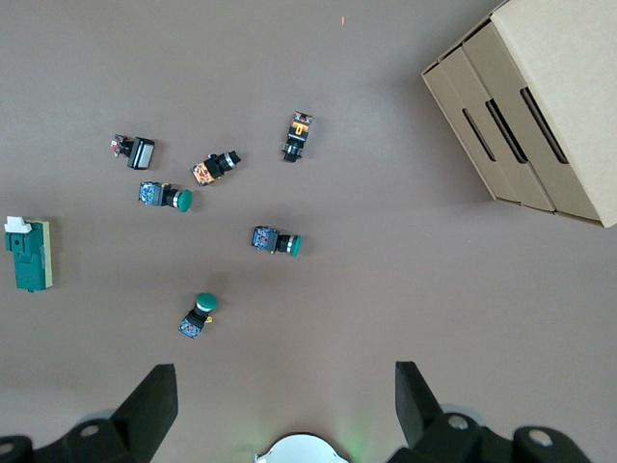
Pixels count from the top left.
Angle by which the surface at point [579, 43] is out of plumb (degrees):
89
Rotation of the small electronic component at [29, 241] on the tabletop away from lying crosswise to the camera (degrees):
85
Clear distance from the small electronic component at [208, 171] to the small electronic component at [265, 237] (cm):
10.0
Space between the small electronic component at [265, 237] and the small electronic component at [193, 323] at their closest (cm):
12.1
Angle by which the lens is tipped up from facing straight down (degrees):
11
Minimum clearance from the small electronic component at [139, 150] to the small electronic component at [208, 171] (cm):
7.4
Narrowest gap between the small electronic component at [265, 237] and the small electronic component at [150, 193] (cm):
11.3
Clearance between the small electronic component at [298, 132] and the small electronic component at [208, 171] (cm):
7.1
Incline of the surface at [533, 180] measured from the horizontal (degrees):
90
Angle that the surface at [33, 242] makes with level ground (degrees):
75
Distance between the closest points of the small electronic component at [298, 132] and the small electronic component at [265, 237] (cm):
11.2
